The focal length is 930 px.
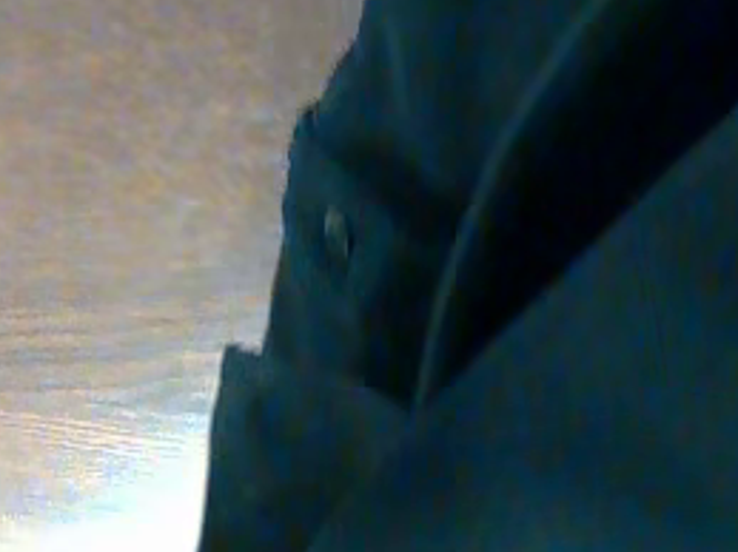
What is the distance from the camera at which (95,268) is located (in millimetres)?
327

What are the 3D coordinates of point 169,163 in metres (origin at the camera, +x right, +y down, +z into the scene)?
(-0.062, -0.035, 0.303)

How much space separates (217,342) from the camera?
0.983 feet

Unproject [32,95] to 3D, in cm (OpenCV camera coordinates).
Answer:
(-11.4, -6.1, 33.4)

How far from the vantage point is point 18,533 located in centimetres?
36.9

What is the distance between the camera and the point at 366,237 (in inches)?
7.47

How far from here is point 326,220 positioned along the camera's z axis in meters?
0.20

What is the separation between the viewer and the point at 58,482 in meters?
0.35

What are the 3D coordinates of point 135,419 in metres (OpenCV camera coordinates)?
(-0.080, 0.050, 0.325)

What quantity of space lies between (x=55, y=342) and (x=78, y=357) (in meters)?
0.01

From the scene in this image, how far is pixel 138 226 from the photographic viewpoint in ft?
1.03

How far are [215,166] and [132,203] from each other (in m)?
0.04

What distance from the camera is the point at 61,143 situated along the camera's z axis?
32.9 cm

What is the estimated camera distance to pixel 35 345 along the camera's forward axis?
349mm
